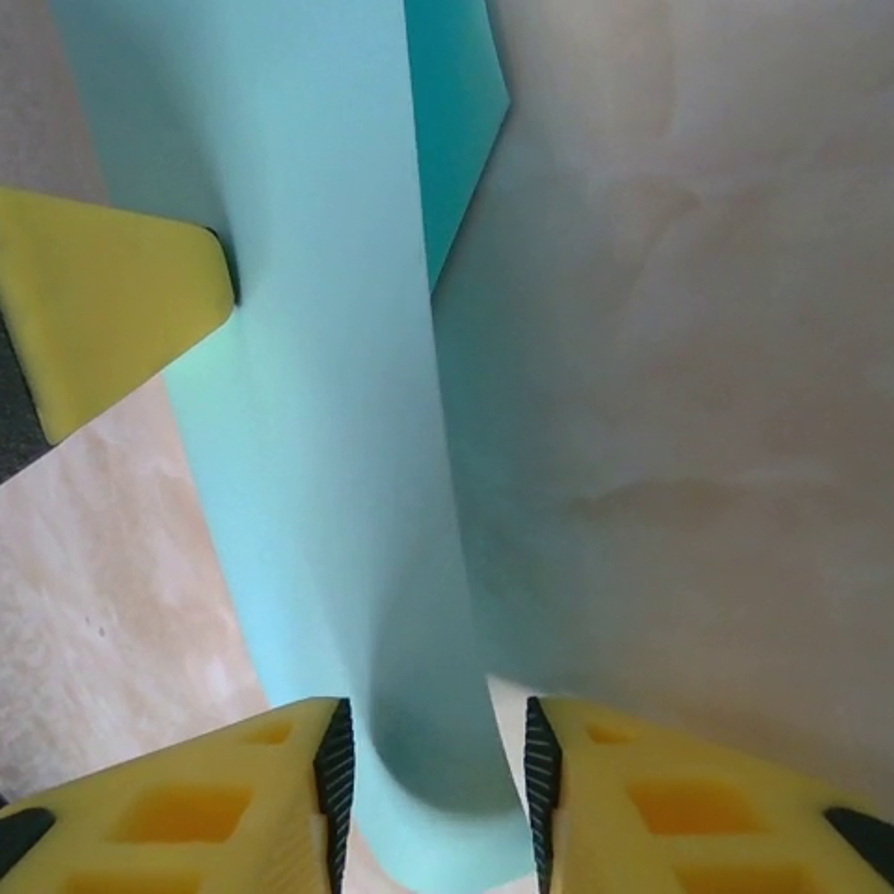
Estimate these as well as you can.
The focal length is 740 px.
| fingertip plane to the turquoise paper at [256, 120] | 5.3cm |
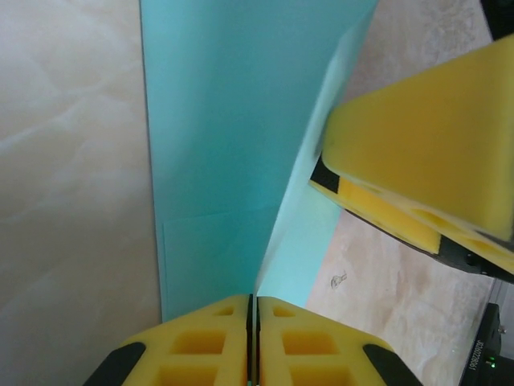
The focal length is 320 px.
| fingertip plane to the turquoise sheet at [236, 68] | 4.4cm |
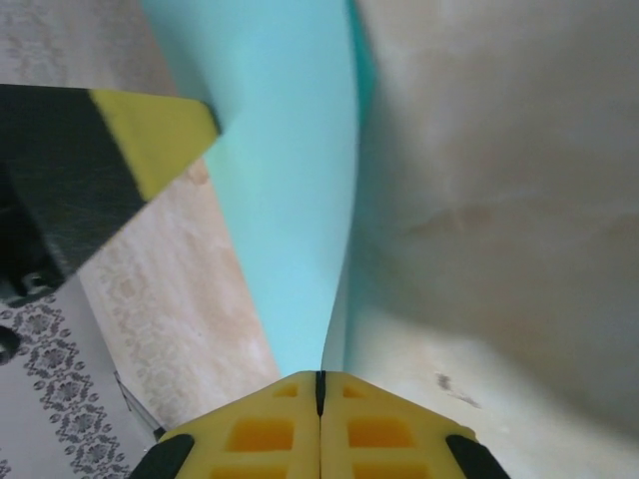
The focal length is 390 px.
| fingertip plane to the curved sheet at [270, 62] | 5.6cm |
